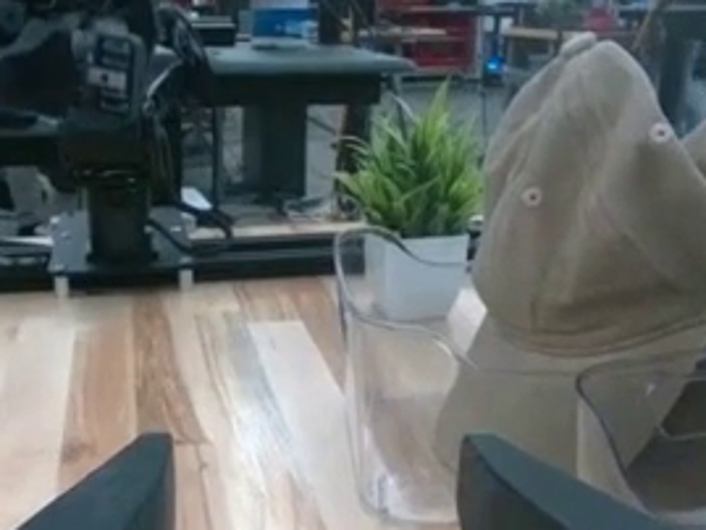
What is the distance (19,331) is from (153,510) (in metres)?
0.59

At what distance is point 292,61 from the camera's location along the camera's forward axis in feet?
4.27

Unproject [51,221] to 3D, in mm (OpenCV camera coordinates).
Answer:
(-289, -42, 790)

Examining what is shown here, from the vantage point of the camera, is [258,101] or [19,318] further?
[258,101]

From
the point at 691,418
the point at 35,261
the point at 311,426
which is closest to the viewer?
the point at 691,418

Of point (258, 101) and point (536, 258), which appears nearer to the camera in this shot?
point (536, 258)

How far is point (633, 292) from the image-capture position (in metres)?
0.38

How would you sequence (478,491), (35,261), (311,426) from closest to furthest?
(478,491) → (311,426) → (35,261)

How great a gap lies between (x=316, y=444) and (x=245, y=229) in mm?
387

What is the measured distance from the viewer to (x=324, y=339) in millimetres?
632

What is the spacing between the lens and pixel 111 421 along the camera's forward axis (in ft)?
1.62

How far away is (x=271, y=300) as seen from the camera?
709mm

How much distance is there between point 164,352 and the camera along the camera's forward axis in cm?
59.8

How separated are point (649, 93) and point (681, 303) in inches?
3.47

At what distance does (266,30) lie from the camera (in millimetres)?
1614

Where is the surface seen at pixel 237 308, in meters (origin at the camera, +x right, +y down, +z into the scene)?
(-0.096, 0.036, 0.692)

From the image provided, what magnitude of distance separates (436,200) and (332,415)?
194 millimetres

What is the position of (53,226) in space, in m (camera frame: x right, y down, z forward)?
(-0.280, -0.036, 0.771)

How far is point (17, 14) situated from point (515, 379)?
381mm

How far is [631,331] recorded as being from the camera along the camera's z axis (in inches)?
15.39

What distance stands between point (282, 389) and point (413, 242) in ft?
0.54

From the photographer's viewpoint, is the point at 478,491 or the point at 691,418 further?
the point at 691,418

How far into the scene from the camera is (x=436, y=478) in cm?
44.5
